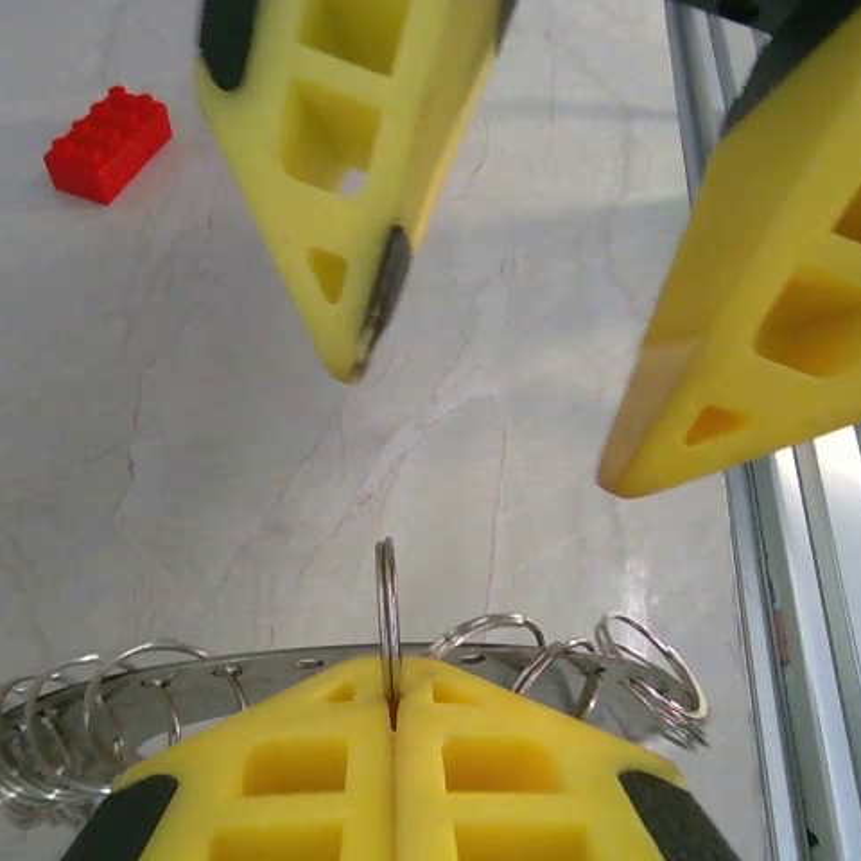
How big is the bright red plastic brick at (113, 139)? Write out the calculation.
True size ≈ 6.7 cm
Opposite edges: (62, 191), (154, 99)
Size in pixels = √((154 - 62)² + (191 - 99)²) = 130 px
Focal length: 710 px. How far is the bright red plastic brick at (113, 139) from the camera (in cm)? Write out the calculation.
Depth = focal length · true size / size in pixels = 710 · 6.7 / 130 = 36.6 cm
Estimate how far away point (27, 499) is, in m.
0.263
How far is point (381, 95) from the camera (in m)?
0.072
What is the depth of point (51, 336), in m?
0.304
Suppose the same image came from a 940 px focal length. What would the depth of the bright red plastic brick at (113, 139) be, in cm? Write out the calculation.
Depth = focal length · true size / size in pixels = 940 · 6.7 / 130 = 48.4 cm
